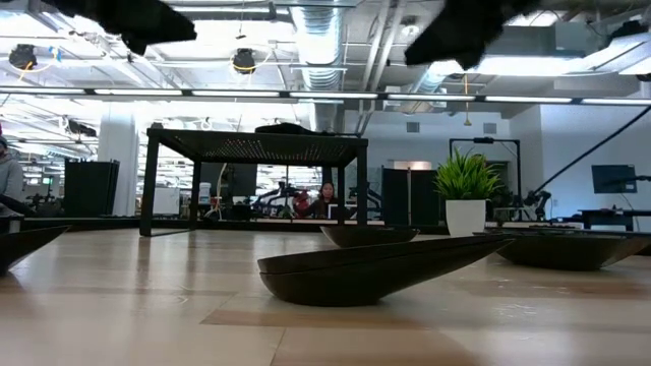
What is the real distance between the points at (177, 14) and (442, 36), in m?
0.298
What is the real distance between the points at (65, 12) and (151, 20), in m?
0.108
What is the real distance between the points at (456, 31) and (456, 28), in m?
0.002
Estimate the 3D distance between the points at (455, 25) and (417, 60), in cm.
5.0
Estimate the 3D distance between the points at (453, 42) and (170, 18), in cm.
31.4
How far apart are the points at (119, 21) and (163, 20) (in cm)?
4.4
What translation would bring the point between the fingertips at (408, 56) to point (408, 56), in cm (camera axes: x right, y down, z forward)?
0.2, -0.3, 0.8
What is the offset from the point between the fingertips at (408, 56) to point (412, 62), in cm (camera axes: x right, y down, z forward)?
0.6, 0.4, 0.6
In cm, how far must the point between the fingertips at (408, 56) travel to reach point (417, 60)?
1.3
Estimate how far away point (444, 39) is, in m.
0.337
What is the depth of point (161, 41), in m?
0.418
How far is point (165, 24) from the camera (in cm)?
37.9
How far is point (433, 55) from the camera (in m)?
0.368
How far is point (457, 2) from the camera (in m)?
0.330
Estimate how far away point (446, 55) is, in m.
0.367
